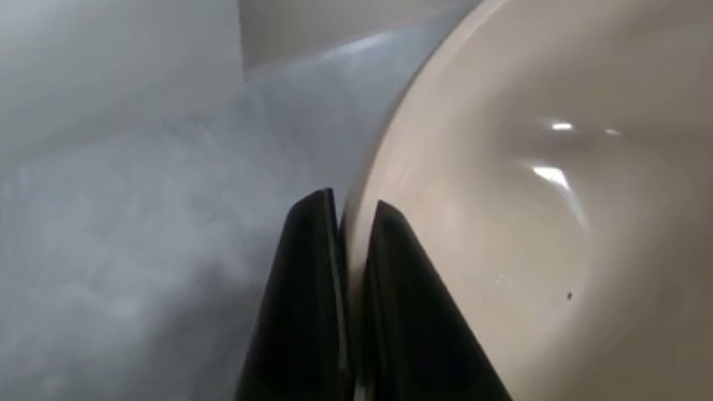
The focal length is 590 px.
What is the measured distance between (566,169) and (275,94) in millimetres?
551

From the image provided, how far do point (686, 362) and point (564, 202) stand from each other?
55 mm

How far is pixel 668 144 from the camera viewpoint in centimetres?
16.9

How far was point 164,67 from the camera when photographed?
0.45m

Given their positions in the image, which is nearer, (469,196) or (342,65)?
(469,196)

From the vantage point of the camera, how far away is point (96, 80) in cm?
42.2

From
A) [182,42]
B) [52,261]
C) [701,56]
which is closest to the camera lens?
[701,56]

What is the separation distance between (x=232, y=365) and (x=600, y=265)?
23.02 inches

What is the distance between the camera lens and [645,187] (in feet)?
0.57

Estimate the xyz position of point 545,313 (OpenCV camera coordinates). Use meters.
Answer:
(0.055, 0.033, 0.174)

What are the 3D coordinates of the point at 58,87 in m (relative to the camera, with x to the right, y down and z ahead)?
(-0.212, -0.081, 0.405)

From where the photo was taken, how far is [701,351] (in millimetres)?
166

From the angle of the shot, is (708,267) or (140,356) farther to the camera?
(140,356)

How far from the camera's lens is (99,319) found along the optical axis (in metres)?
0.65

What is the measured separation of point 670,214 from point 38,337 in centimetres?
66.4

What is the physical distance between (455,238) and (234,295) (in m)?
0.56

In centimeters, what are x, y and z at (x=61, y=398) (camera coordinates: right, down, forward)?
(-34.5, 23.2, 64.2)

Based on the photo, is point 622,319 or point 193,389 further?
point 193,389

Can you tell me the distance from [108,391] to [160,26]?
1.553ft

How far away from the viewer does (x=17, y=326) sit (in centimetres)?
62.7

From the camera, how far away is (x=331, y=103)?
2.313ft

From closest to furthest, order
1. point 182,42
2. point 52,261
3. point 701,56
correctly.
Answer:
point 701,56 < point 182,42 < point 52,261

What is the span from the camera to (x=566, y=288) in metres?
0.17
